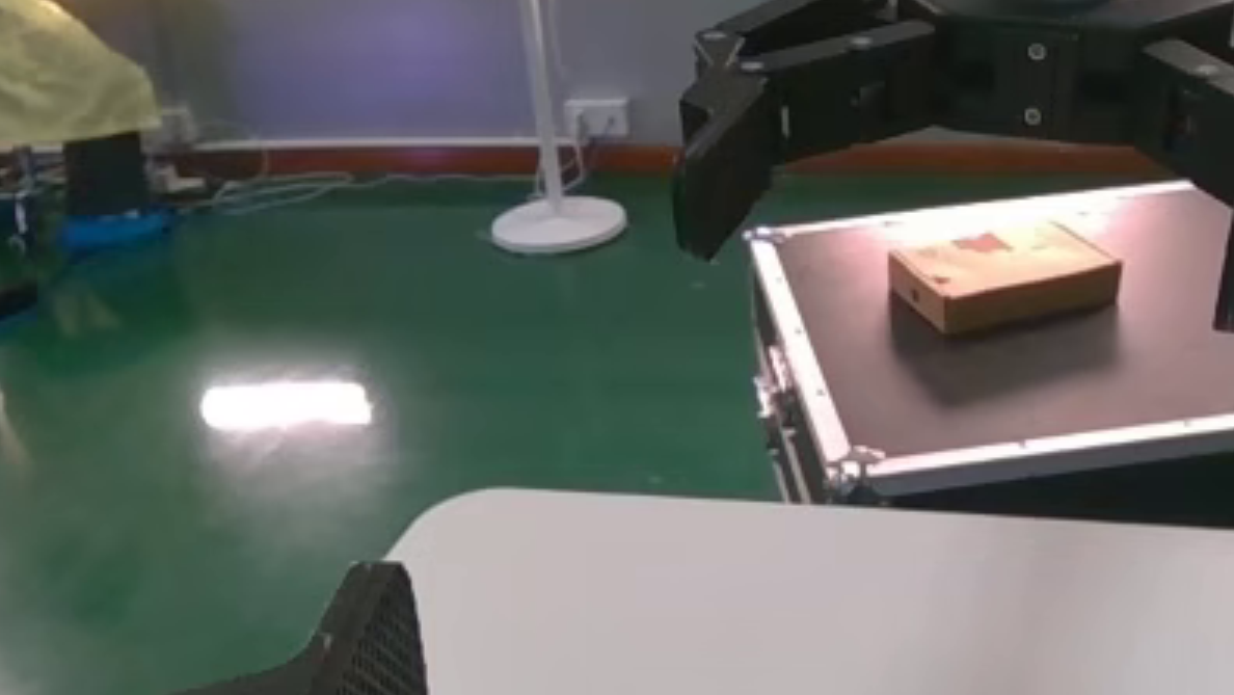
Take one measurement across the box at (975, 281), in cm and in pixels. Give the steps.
Real size ≈ 28.2 cm
Opposite edges: (897, 295), (1118, 258)
Size in pixels = √((1118 - 897)² + (295 - 258)²) = 224 px
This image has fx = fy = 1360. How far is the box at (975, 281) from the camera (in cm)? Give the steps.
Distance = focal length · real size / size in pixels = 1360 · 28.2 / 224 = 171.2 cm
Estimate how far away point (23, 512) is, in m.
2.50
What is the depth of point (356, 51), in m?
3.86
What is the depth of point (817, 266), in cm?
181.2
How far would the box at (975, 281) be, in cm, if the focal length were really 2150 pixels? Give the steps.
Distance = focal length · real size / size in pixels = 2150 · 28.2 / 224 = 270.7 cm
